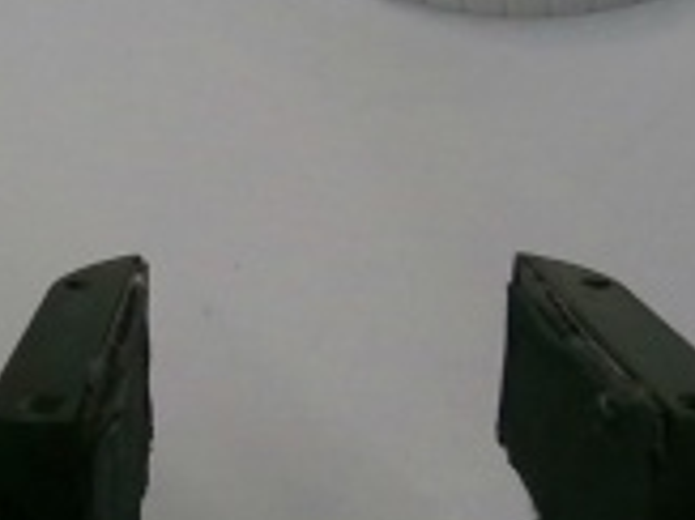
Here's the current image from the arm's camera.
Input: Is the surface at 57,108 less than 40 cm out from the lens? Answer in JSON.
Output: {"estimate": true}
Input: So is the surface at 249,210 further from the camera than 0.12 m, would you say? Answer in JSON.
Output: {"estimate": true}
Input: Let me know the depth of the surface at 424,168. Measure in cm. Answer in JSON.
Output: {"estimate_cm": 23}
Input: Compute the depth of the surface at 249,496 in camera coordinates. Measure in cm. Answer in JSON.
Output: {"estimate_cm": 21}
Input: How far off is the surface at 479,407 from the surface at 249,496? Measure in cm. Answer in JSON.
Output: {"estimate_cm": 6}
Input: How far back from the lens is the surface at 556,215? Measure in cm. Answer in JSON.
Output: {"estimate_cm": 22}
